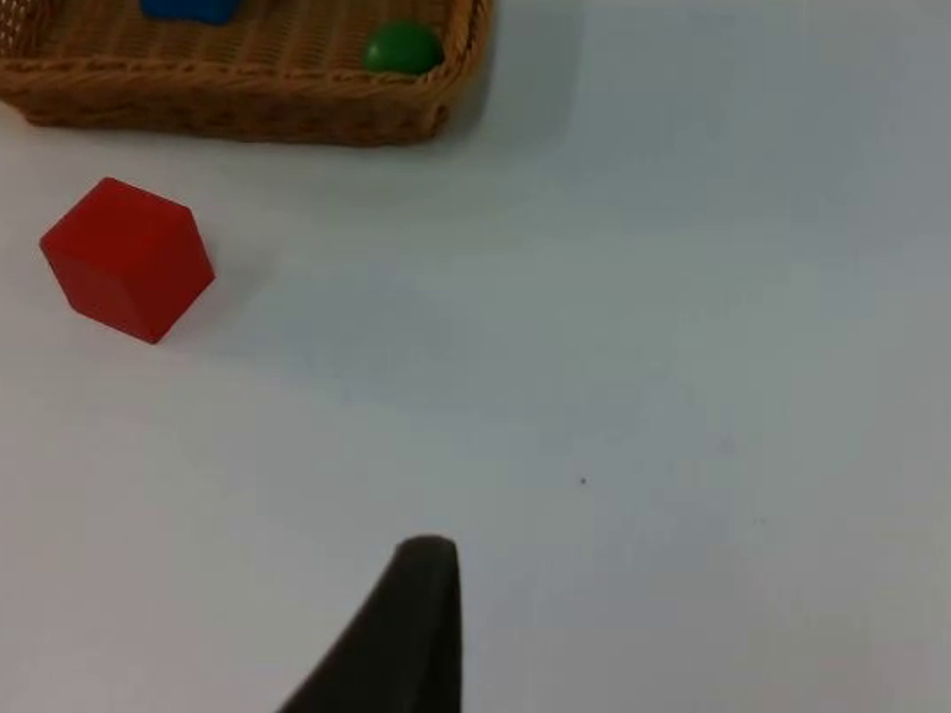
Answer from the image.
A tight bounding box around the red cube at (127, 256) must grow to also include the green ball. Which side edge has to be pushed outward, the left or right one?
right

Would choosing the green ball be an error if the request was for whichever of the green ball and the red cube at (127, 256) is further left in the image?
yes

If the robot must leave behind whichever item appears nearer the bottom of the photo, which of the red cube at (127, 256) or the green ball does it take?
the green ball

